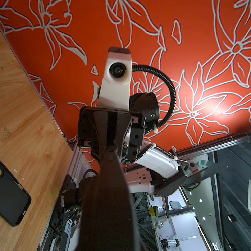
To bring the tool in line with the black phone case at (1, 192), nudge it left.
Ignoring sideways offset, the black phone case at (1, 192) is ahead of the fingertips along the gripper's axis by 7in.
